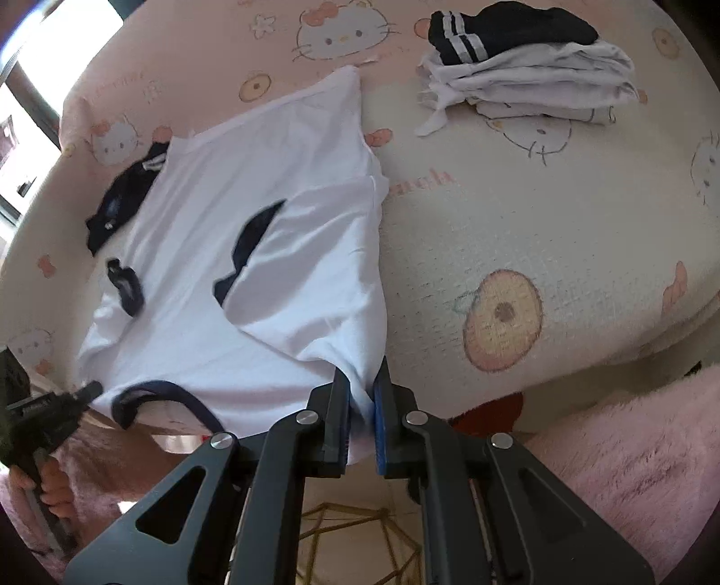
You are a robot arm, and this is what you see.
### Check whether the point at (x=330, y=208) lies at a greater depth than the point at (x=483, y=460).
yes

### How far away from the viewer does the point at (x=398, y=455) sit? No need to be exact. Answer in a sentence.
The distance between the camera and the point at (x=398, y=455) comes out to 7 cm.

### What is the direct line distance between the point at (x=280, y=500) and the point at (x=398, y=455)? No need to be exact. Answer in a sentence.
The vector from the point at (x=280, y=500) to the point at (x=398, y=455) has a length of 4 cm.

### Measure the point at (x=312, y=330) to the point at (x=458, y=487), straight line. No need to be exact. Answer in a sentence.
The 3D distance between the point at (x=312, y=330) and the point at (x=458, y=487) comes to 12 cm.

